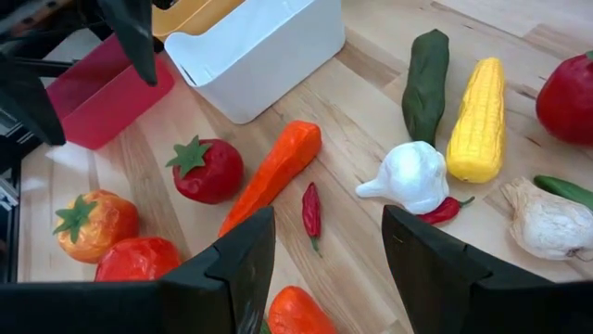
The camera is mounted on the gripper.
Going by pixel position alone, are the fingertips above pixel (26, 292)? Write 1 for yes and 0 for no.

1.

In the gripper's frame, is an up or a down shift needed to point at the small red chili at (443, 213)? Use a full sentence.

To aim directly at the small red chili at (443, 213), the end effector must shift, in its own frame, down.

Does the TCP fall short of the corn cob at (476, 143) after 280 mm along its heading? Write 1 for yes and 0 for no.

0

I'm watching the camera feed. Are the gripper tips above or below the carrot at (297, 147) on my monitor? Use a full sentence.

The gripper tips appear below the carrot at (297, 147) in the frame.

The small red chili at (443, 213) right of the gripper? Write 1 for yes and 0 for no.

1

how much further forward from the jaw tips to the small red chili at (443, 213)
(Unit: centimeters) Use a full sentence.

In the pointing direction, the distance still to close between the jaws and the small red chili at (443, 213) is 10.8 cm.

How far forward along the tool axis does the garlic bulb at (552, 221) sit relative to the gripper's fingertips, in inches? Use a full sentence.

The forward offset of the garlic bulb at (552, 221) from the gripper's fingertips along the tool axis is 2.6 in.

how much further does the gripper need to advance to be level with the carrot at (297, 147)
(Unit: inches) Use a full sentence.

Only counting the approach direction, the carrot at (297, 147) is forward of the fingertip plane by 7.2 in.

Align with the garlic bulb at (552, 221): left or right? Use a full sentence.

Relative to the end effector, the garlic bulb at (552, 221) falls on the right.

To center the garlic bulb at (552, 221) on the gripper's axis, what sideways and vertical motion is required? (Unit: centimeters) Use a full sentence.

Aligning the claw with the garlic bulb at (552, 221) in the gripper frame takes 14.6 cm to the right and 3.9 cm down.

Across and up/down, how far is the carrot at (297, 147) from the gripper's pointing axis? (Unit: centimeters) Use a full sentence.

The alignment correction needed for the carrot at (297, 147) in gripper coordinates is 1.3 cm to the left and 2.7 cm down.

